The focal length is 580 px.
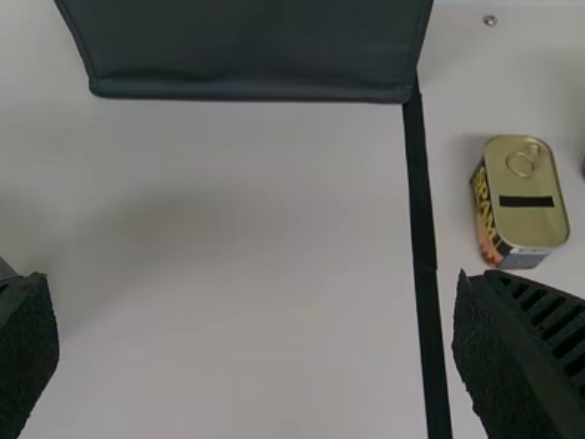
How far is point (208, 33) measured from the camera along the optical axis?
19.00 inches

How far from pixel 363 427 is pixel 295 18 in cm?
31.6

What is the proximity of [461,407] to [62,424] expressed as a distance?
28.9cm

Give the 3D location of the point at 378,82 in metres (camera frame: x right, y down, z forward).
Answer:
(0.078, -0.124, 0.534)

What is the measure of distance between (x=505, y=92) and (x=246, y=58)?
0.806 ft

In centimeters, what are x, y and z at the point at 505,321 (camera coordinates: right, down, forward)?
(3.5, 1.7, 9.4)

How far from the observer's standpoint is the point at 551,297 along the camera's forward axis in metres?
0.10

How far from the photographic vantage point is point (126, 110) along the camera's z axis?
0.54 m

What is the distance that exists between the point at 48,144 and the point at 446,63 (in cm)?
37.9

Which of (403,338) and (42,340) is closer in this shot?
(42,340)

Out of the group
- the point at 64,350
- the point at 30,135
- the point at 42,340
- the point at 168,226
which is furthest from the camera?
the point at 30,135

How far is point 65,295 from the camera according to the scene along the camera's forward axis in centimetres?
45.6

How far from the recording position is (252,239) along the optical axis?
480mm

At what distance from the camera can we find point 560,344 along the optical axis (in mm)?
88

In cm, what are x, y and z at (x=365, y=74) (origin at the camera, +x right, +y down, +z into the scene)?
(6.5, -12.8, 52.5)

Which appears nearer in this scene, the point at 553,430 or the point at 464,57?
the point at 553,430

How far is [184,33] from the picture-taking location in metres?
0.48

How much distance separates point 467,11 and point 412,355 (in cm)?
36.7

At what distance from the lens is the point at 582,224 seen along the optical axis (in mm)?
489

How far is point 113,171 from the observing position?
0.51 metres

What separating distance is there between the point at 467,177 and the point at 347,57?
0.482 feet

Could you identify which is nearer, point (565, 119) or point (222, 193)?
point (222, 193)

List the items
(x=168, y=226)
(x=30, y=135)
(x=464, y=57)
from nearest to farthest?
(x=168, y=226) < (x=30, y=135) < (x=464, y=57)
